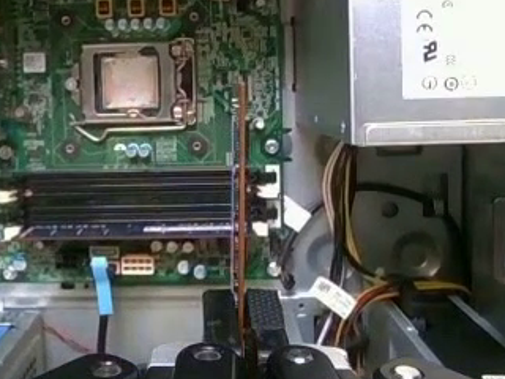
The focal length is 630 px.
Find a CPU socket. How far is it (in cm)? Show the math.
Position in the image: (133, 84)
Opposite edges: (74, 89), (194, 81)
Span in the image = sqrt((194 - 74)^2 + (89 - 81)^2) = 120 px
Real span: about 7.0 cm
Depth = focal length * real span / span in the image = 630 * 7.0 / 120 = 36.8 cm
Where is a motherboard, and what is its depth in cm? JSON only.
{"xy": [70, 45], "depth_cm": 36.6}
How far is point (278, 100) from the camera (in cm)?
36.2
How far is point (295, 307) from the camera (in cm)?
37.0
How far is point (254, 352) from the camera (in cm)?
13.4
